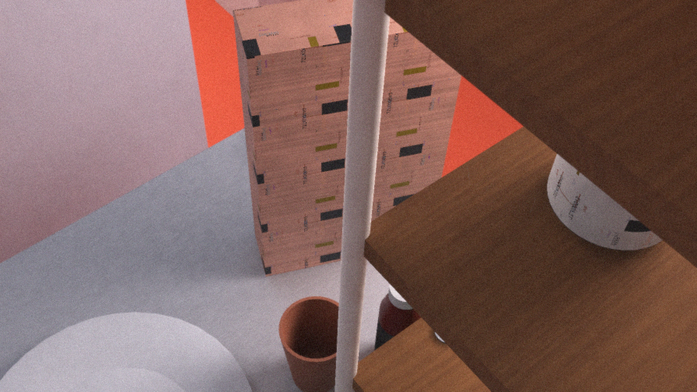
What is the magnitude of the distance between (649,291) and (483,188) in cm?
10.6

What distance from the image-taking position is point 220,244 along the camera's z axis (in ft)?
2.871

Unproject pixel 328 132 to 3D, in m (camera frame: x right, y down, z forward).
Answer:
(-0.017, -0.055, 0.701)

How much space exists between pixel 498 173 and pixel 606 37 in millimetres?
191

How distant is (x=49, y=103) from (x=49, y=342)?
543 mm

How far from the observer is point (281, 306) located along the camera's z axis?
0.830 m

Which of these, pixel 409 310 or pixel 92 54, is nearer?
pixel 409 310

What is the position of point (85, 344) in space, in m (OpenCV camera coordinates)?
(-0.255, 0.144, 0.782)

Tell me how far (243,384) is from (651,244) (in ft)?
1.442

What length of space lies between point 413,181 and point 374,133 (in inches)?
16.46

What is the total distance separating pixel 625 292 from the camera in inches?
16.83

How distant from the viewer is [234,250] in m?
0.871

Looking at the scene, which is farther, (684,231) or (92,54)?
(92,54)

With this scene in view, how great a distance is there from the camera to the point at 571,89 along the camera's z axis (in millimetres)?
274

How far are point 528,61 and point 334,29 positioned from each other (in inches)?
14.48

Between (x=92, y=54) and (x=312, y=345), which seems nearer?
(x=312, y=345)

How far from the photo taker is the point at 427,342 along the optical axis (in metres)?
0.599

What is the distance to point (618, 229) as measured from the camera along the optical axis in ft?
1.397

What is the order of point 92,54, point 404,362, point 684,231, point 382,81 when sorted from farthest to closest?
1. point 92,54
2. point 404,362
3. point 382,81
4. point 684,231

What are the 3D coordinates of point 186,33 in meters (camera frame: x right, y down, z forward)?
(-0.263, -0.264, 1.309)

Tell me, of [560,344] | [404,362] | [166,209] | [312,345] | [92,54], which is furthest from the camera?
[92,54]

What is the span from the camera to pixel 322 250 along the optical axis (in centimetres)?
84.1

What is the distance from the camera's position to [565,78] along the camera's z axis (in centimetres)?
27.7
